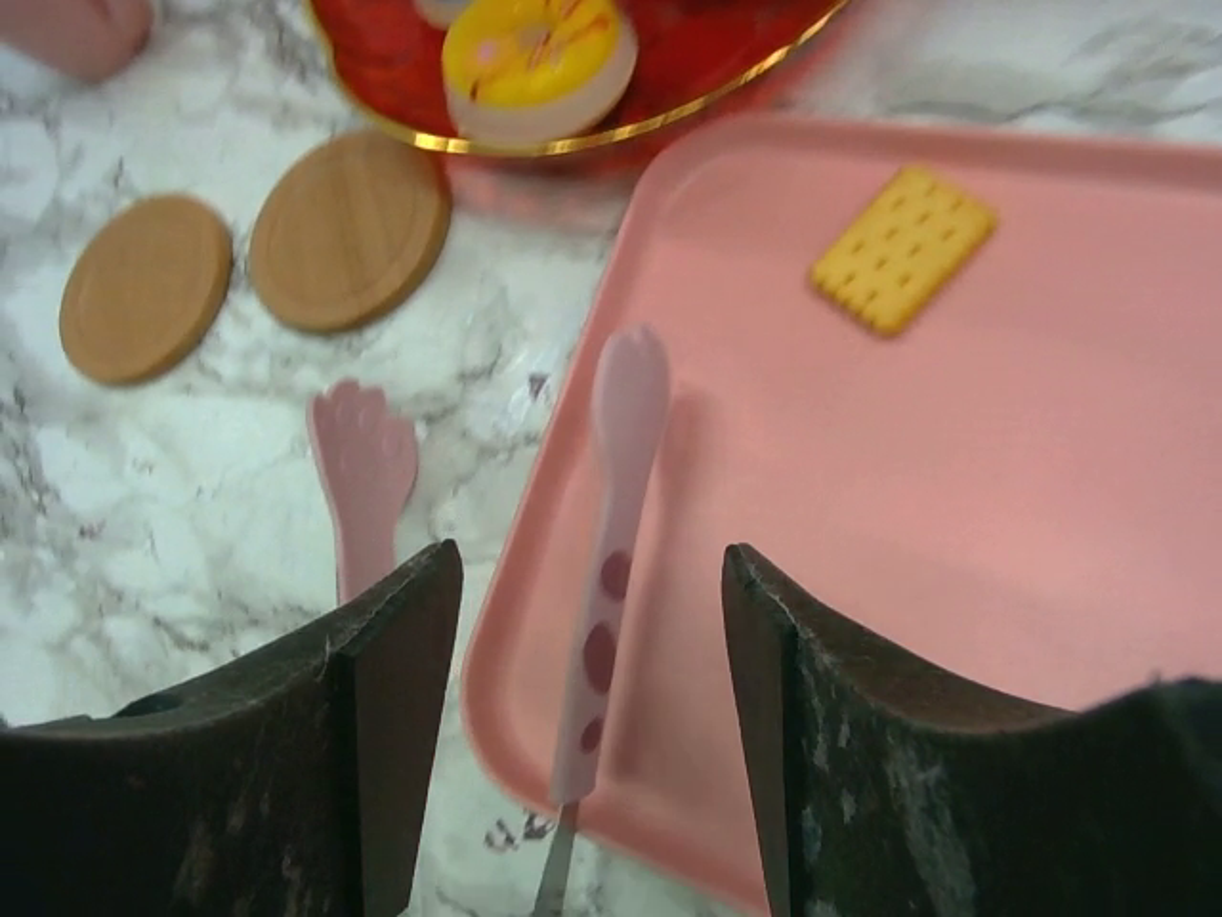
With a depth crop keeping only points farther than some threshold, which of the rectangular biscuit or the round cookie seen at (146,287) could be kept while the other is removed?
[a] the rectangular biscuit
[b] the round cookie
[b] the round cookie
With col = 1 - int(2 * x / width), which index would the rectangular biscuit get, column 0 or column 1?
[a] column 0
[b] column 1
[a] column 0
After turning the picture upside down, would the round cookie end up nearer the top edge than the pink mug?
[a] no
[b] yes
[b] yes
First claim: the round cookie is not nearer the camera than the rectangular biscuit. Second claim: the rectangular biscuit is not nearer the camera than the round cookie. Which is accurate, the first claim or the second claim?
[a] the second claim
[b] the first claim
[b] the first claim
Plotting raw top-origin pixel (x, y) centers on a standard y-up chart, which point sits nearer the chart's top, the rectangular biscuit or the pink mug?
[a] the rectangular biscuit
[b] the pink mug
[a] the rectangular biscuit
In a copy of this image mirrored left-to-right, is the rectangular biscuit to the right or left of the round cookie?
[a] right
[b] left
[b] left
